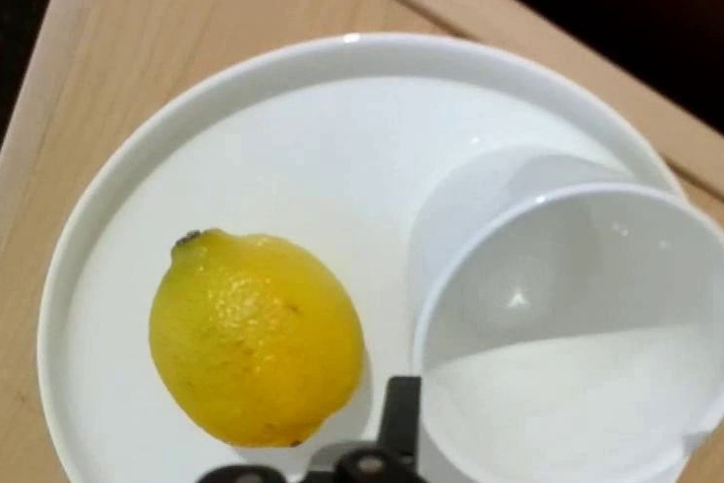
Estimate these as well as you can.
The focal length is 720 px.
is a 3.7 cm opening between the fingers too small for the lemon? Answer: Yep.
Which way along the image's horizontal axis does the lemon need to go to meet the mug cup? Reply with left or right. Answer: Right.
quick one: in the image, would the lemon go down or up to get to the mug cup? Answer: Up.
